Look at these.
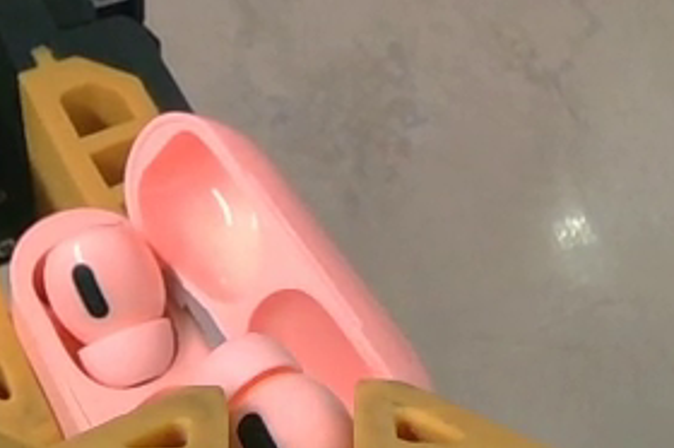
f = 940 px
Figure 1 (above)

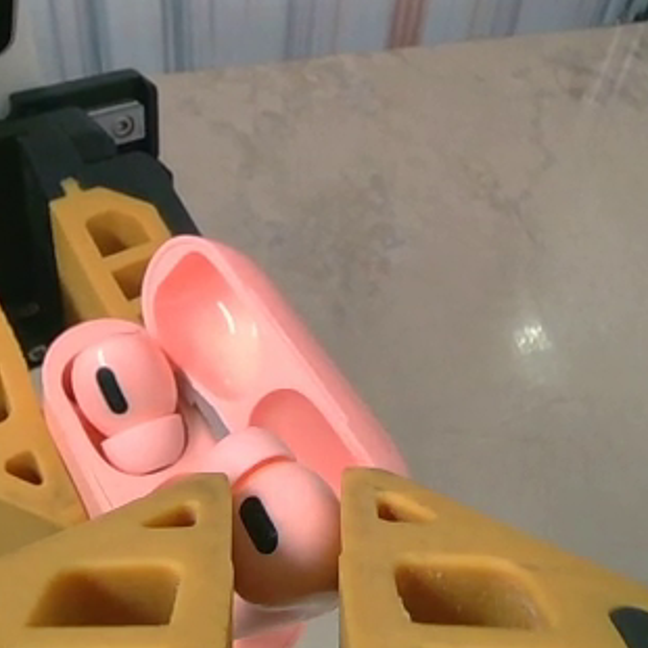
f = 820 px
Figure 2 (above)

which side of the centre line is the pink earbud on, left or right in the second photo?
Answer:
left
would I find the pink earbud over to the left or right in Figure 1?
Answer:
left
